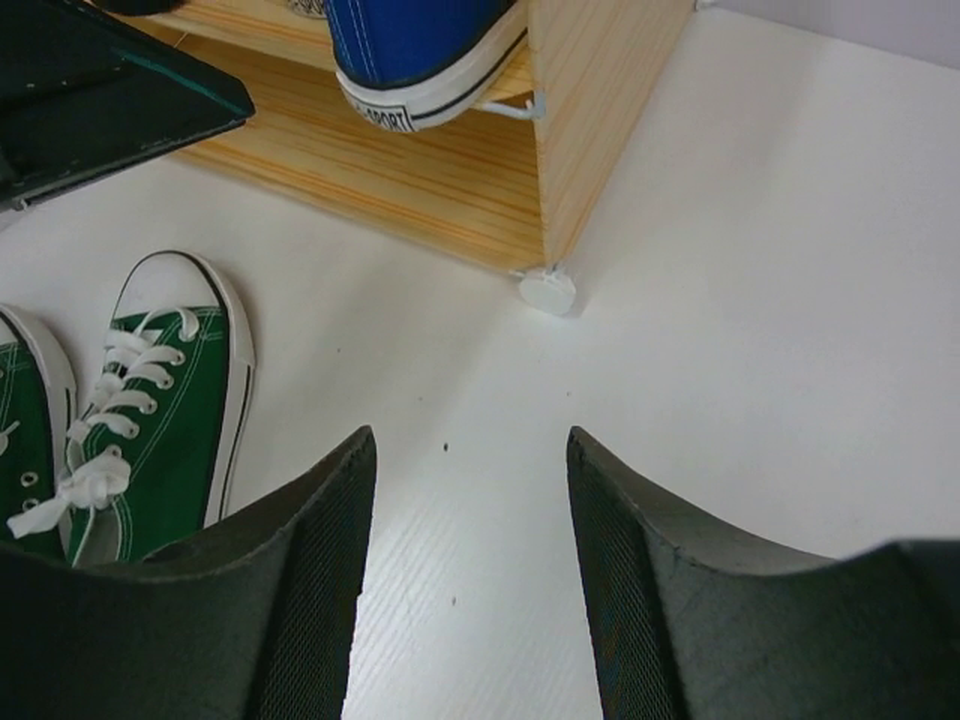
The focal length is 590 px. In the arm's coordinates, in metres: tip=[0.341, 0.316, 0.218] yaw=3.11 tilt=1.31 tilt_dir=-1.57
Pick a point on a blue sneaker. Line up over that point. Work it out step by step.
Blue sneaker: at (417, 60)
Where the gripper would land: (521, 552)
Error right in the image ~ -0.021 m
Error up in the image ~ 0.157 m
Image right, in the arm's axes = (cos(yaw), sin(yaw)) = (cos(3.11), sin(3.11)) = (-1.000, 0.032)
Image up, in the arm's axes = (-sin(yaw), cos(yaw)) = (-0.032, -1.000)
Move = error right * image right + error up * image up = -0.021 * (-1.000, 0.032) + 0.157 * (-0.032, -1.000) = (0.016, -0.158) m
Goal = tip + move = (0.341, 0.316) + (0.016, -0.158) = (0.357, 0.158) m
Length of the move = sqrt(0.016**2 + (-0.158)**2) = 0.159 m
Lined up before the move (within 0.02 m)? 0.159 >= 0.02, so no
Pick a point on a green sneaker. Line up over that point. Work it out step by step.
Green sneaker: at (155, 441)
Where the gripper would land: (521, 552)
Error right in the image ~ -0.204 m
Error up in the image ~ 0.059 m
Image right, in the arm's axes = (cos(yaw), sin(yaw)) = (cos(3.11), sin(3.11)) = (-1.000, 0.032)
Image up, in the arm's axes = (-sin(yaw), cos(yaw)) = (-0.032, -1.000)
Move = error right * image right + error up * image up = -0.204 * (-1.000, 0.032) + 0.059 * (-0.032, -1.000) = (0.202, -0.066) m
Goal = tip + move = (0.341, 0.316) + (0.202, -0.066) = (0.543, 0.250) m
Length of the move = sqrt(0.202**2 + (-0.066)**2) = 0.213 m
Lined up before the move (within 0.02 m)? 0.213 >= 0.02, so no
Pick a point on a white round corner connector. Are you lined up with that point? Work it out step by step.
White round corner connector: at (548, 291)
Where the gripper would land: (521, 552)
Error right in the image ~ 0.024 m
Error up in the image ~ 0.153 m
Image right, in the arm's axes = (cos(yaw), sin(yaw)) = (cos(3.11), sin(3.11)) = (-1.000, 0.032)
Image up, in the arm's axes = (-sin(yaw), cos(yaw)) = (-0.032, -1.000)
Move = error right * image right + error up * image up = 0.024 * (-1.000, 0.032) + 0.153 * (-0.032, -1.000) = (-0.029, -0.152) m
Goal = tip + move = (0.341, 0.316) + (-0.029, -0.152) = (0.312, 0.164) m
Length of the move = sqrt((-0.029)**2 + (-0.152)**2) = 0.155 m
Lined up (within 0.02 m)? 0.155 >= 0.02, so no
